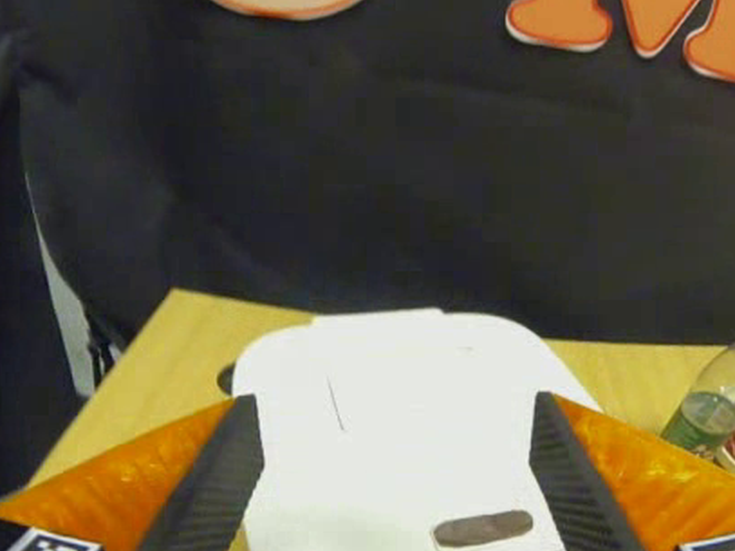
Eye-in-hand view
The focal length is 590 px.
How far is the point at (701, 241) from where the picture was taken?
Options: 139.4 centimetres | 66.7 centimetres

66.7 centimetres

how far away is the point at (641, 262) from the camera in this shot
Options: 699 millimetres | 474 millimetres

699 millimetres

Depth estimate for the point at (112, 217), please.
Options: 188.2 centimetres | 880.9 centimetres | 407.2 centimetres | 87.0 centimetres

87.0 centimetres

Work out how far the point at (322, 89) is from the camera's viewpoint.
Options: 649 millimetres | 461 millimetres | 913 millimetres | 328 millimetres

649 millimetres

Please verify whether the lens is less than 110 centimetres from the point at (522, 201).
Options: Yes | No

Yes

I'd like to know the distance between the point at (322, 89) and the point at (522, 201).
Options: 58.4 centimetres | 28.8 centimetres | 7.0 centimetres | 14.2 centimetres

28.8 centimetres

